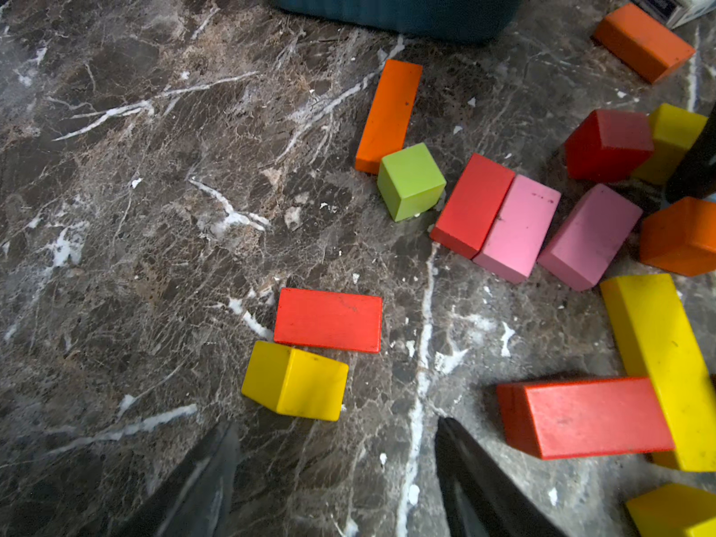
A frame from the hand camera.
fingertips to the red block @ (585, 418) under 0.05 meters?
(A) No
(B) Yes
A
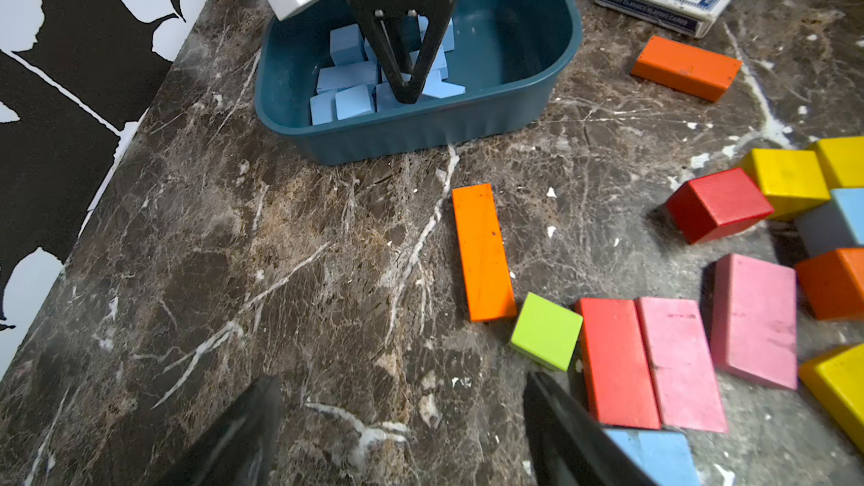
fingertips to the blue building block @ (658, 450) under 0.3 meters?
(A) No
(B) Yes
B
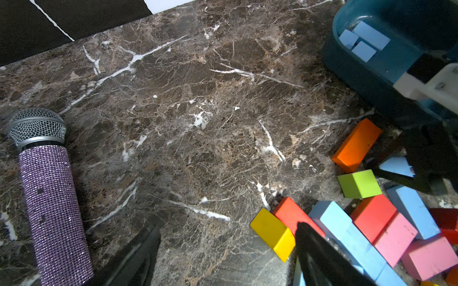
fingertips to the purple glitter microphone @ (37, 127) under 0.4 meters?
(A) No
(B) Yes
B
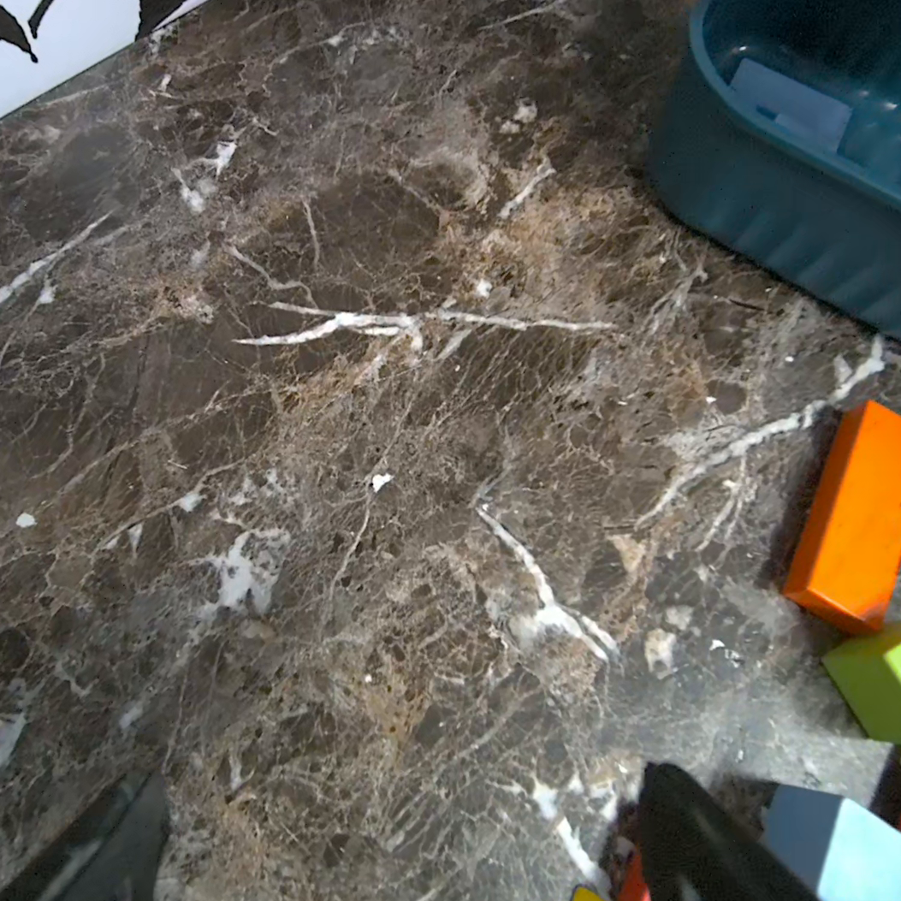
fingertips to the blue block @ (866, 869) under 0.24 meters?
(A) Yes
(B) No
A
